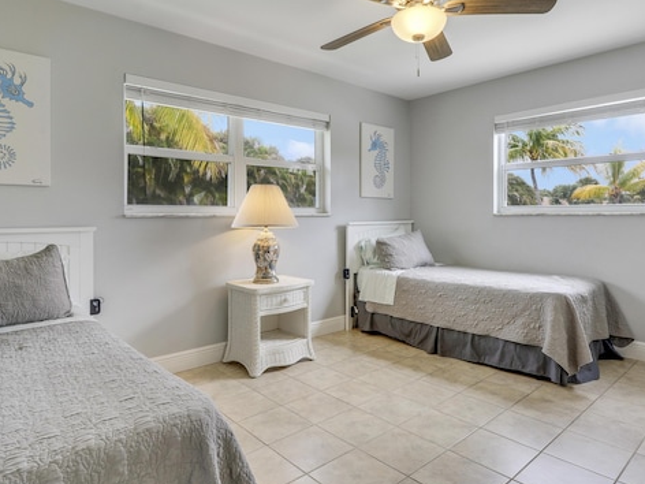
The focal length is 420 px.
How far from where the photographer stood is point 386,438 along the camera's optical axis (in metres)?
2.09

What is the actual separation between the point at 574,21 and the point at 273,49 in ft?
6.80

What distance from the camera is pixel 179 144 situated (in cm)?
303

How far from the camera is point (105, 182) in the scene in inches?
105

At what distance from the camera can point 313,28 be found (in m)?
2.81

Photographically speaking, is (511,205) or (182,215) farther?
(511,205)

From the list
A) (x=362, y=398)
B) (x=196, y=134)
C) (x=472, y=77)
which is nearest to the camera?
(x=362, y=398)

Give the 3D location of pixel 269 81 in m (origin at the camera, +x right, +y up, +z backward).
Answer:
(-0.42, 1.30, -3.39)

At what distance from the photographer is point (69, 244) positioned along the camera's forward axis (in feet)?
8.25

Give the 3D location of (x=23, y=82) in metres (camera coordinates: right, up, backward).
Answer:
(-1.66, 0.89, -2.36)

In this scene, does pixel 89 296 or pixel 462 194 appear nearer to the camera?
pixel 89 296

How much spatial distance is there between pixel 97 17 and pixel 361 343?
3013mm

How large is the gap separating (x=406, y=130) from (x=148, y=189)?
2823 mm

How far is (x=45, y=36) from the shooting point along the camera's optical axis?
2.43 metres

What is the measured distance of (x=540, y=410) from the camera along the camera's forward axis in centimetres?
235

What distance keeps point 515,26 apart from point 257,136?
6.61ft

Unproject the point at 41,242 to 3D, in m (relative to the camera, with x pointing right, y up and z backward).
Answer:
(-1.58, 0.00, -2.42)

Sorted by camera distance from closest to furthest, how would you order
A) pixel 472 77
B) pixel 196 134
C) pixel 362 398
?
pixel 362 398 → pixel 196 134 → pixel 472 77

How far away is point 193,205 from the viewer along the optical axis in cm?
311

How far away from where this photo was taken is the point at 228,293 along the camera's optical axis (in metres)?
3.17

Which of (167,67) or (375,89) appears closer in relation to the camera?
(167,67)

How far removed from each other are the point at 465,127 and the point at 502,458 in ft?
10.2

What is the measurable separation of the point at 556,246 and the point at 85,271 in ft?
11.6
